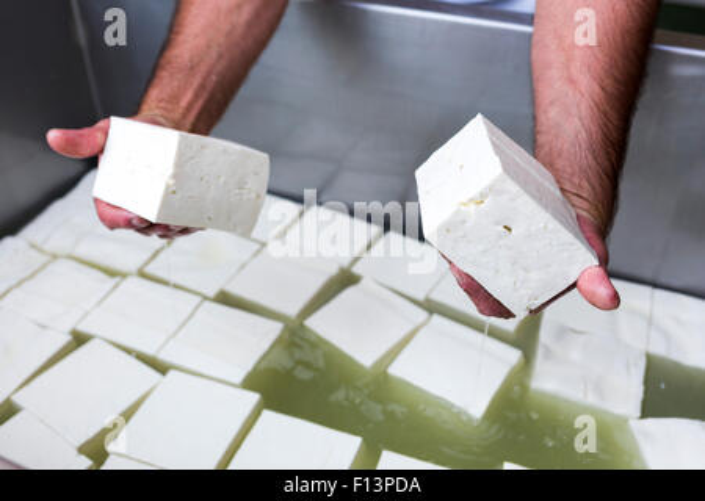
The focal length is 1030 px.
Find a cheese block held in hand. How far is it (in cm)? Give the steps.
Pixel: (502, 218)
Edges: (444, 146), (560, 291)
Size in pixels = √((560 − 444)² + (291 − 146)²) = 186 px
Actual size ≈ 14.0 cm
Depth = focal length × actual size / size in pixels = 1030 × 14.0 / 186 = 77.5 cm
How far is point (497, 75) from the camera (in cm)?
103.3
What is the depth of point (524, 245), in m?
0.779
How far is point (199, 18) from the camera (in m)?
1.042
